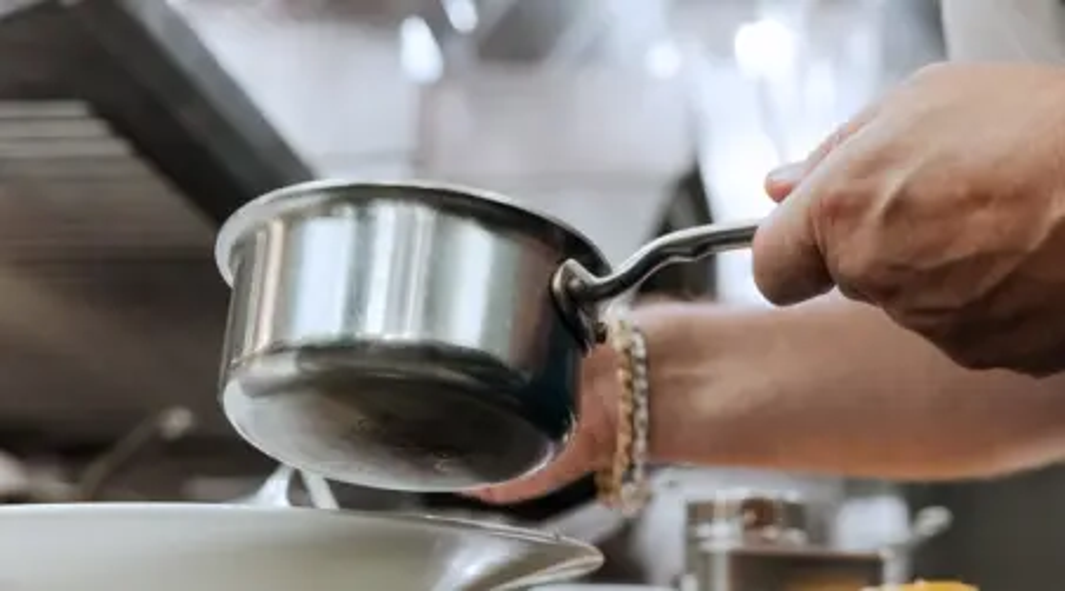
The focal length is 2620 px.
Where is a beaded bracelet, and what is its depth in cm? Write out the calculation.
Position in the image: (630, 422)
Edges: (627, 514), (630, 323)
Apparent size = √((630 - 627)² + (514 - 323)²) = 191 px
Physical size ≈ 9.6 cm
Distance = focal length · physical size / apparent size = 2620 · 9.6 / 191 = 131.7 cm
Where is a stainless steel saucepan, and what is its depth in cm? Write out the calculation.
Position in the image: (415, 328)
Edges: (227, 347), (750, 238)
Apparent size = √((750 - 227)² + (347 - 238)²) = 534 px
Physical size ≈ 20.0 cm
Distance = focal length · physical size / apparent size = 2620 · 20.0 / 534 = 98.1 cm
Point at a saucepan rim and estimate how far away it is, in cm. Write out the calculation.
Position in the image: (418, 189)
Edges: (234, 213), (606, 260)
Apparent size = √((606 - 234)² + (260 - 213)²) = 375 px
Physical size ≈ 14.4 cm
Distance = focal length · physical size / apparent size = 2620 · 14.4 / 375 = 100.6 cm
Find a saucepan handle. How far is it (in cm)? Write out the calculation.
Position in the image: (646, 264)
Edges: (559, 297), (757, 222)
Apparent size = √((757 - 559)² + (297 - 222)²) = 212 px
Physical size ≈ 7.9 cm
Distance = focal length · physical size / apparent size = 2620 · 7.9 / 212 = 97.6 cm
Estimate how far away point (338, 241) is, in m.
0.98
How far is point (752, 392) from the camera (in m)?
1.38
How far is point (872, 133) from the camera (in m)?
0.97
